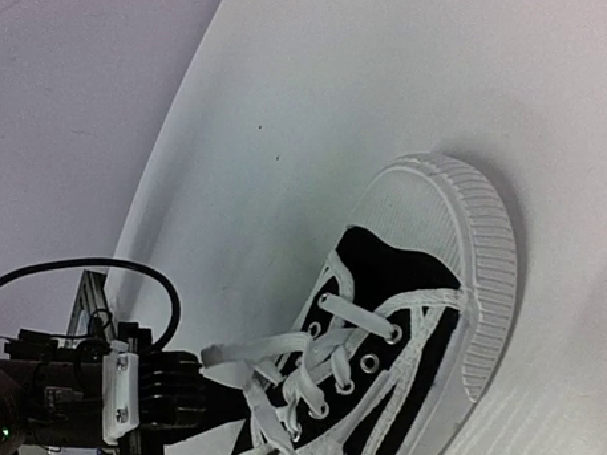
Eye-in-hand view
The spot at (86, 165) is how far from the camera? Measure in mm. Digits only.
637

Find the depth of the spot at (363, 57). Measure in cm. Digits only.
31.7

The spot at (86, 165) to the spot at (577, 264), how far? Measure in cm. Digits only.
65.3

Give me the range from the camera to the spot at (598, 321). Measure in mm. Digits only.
156

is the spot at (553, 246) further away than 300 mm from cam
no

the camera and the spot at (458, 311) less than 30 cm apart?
yes

